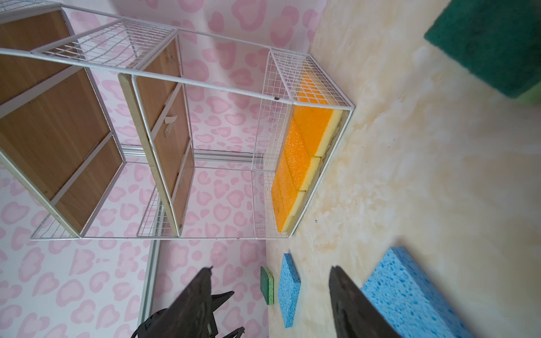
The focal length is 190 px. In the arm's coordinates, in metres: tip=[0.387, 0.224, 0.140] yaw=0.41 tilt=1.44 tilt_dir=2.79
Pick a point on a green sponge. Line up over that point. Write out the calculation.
Green sponge: pixel (487, 33)
Going straight down, the gripper lands at: (469, 266)
Gap right in the image ≈ 0.050 m
Gap up in the image ≈ 0.115 m
Image right, in the arm's axes = (cos(yaw), sin(yaw)) = (cos(0.41), sin(0.41)) = (0.917, 0.399)
Image up, in the arm's axes = (-sin(yaw), cos(yaw)) = (-0.399, 0.917)
Move = gap right × image right + gap up × image up = 0.050 × (0.917, 0.399) + 0.115 × (-0.399, 0.917) = (0.000, 0.125) m
Target = tip + move = (0.387, 0.224) + (0.000, 0.125) = (0.387, 0.349) m
Length of the move = √(0.000² + 0.125²) = 0.125 m
Already lined up (within 0.02 m)? 0.125 ≥ 0.02, so no
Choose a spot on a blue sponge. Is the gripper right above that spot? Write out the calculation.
Blue sponge: pixel (290, 280)
Going straight down, the gripper lands at: (469, 266)
Gap right in the image ≈ -0.310 m
Gap up in the image ≈ -0.074 m
Image right, in the arm's axes = (cos(yaw), sin(yaw)) = (cos(0.41), sin(0.41)) = (0.917, 0.399)
Image up, in the arm's axes = (-sin(yaw), cos(yaw)) = (-0.399, 0.917)
Move = gap right × image right + gap up × image up = -0.310 × (0.917, 0.399) + (-0.074) × (-0.399, 0.917) = (-0.255, -0.192) m
Target = tip + move = (0.387, 0.224) + (-0.255, -0.192) = (0.132, 0.032) m
Length of the move = √((-0.255)² + (-0.192)²) = 0.319 m
Lined up (within 0.02 m)? 0.319 ≥ 0.02, so no
